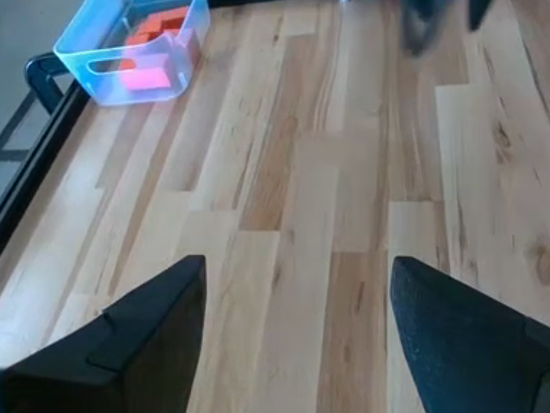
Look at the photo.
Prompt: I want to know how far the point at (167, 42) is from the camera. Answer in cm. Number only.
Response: 50.1

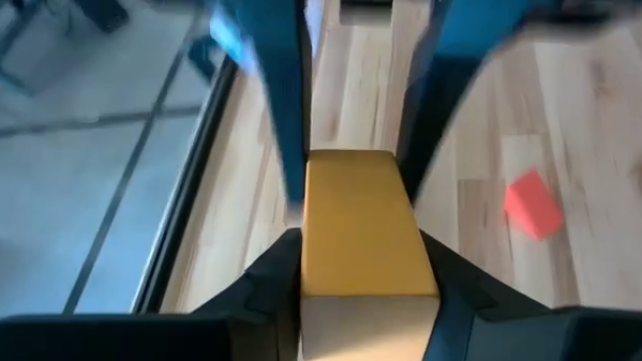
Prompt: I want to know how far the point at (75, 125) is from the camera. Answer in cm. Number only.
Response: 239.4

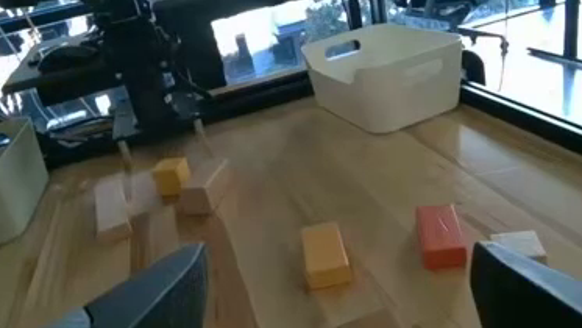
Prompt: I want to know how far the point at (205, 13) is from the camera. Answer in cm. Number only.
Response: 106.9

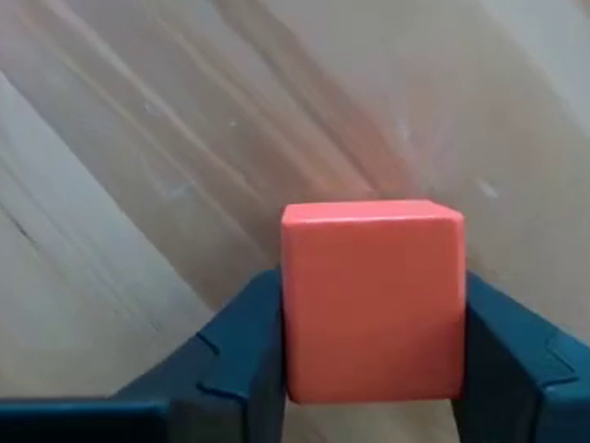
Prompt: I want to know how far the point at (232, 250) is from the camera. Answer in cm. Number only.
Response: 12.0

